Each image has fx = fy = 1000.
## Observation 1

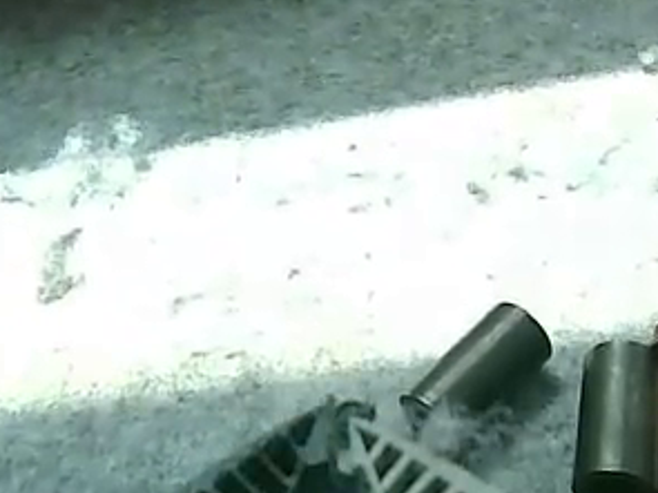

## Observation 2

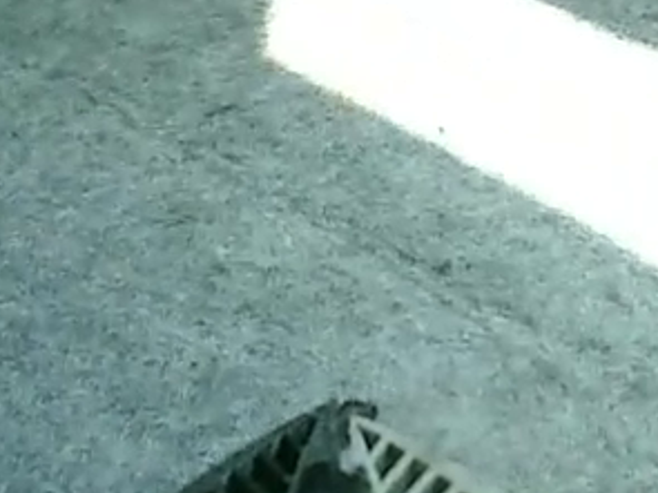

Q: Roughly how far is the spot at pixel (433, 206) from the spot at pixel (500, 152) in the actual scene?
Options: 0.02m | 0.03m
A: 0.03m
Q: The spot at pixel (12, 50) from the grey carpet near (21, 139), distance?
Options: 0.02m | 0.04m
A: 0.04m
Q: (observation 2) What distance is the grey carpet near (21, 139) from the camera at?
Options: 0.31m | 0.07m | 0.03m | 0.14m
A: 0.31m
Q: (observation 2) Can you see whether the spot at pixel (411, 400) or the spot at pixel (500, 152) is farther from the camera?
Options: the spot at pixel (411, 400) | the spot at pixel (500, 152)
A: the spot at pixel (500, 152)
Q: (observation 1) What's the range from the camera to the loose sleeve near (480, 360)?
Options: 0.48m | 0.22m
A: 0.22m
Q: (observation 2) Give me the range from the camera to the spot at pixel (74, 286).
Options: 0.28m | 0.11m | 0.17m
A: 0.28m
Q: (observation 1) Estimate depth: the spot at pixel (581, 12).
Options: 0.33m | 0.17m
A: 0.33m
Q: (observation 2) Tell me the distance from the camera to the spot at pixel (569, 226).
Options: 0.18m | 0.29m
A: 0.29m
